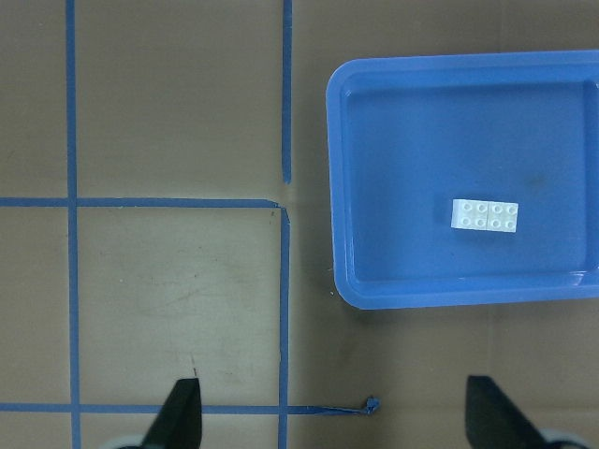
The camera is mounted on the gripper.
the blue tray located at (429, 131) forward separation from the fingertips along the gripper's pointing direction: 34.7cm
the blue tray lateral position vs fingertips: Right: 12.8cm
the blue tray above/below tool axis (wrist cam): Up: 12.6cm
